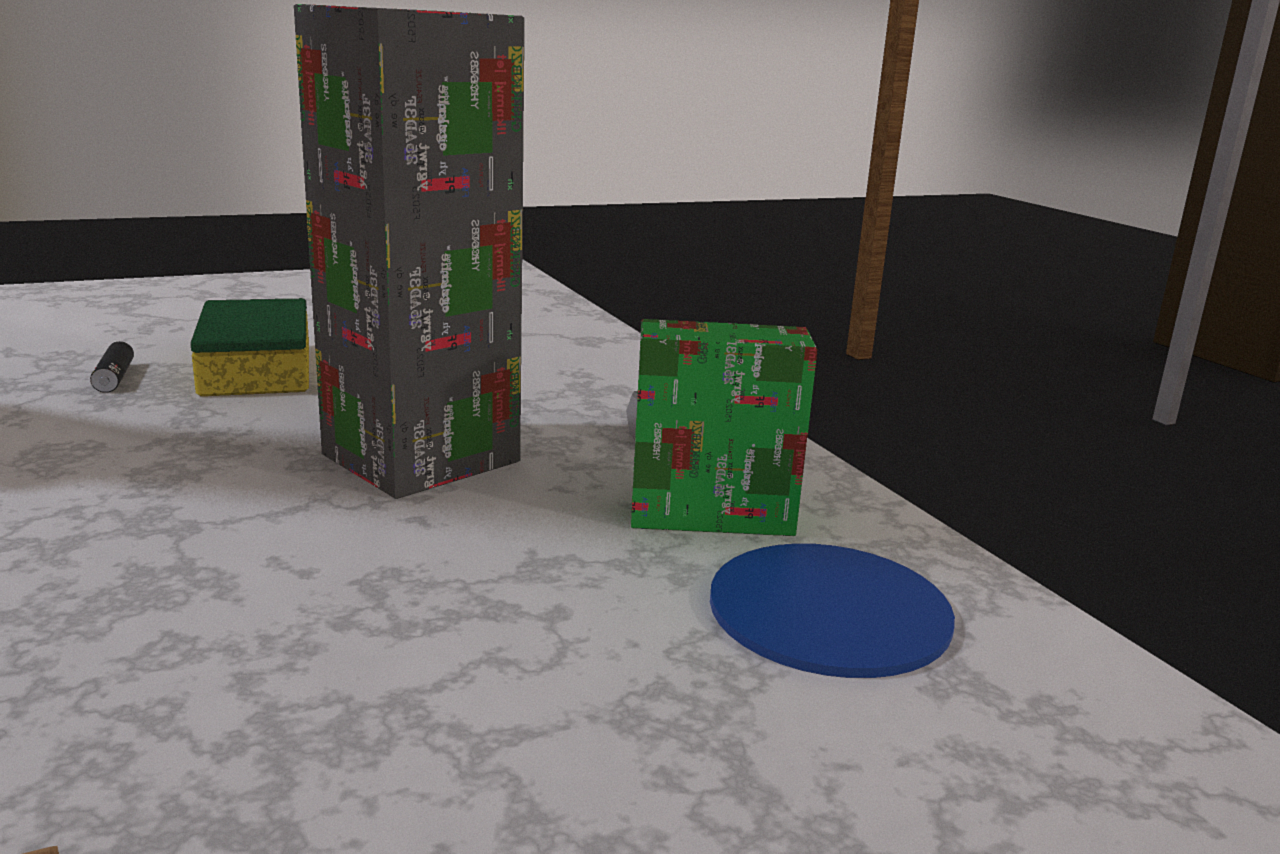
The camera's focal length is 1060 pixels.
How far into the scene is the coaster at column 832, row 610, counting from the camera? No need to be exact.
39 cm
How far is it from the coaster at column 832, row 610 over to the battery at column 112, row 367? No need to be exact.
41 cm
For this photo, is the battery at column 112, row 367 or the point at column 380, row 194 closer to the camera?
the point at column 380, row 194
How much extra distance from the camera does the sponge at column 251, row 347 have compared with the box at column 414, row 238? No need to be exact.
14 cm
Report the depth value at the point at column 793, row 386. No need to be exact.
43 cm
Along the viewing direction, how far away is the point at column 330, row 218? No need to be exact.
46 cm
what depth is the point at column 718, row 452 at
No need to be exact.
44 cm
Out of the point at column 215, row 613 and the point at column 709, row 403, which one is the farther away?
the point at column 709, row 403
